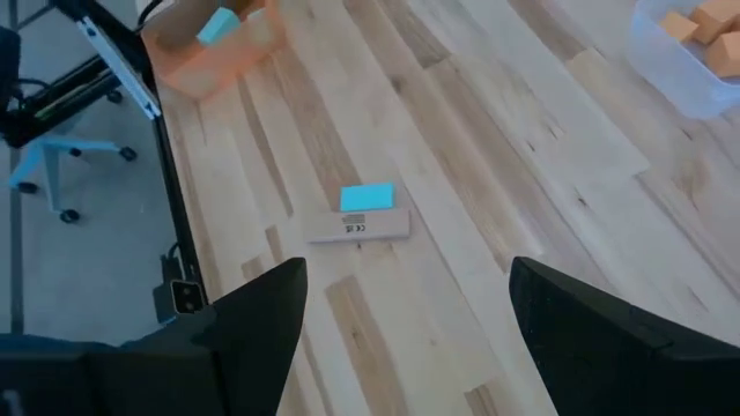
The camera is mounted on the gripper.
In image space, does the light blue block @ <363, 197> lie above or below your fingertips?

above

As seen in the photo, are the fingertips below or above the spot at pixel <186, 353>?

above

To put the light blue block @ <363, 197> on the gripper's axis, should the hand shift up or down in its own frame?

down

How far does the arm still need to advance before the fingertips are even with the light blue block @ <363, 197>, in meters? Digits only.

0.310

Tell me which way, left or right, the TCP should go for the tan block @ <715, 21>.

right

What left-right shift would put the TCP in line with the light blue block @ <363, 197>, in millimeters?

22 to the left

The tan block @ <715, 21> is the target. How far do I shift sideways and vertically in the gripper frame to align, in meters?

0.316 to the right and 0.100 up

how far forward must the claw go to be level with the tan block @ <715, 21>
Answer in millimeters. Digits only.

303

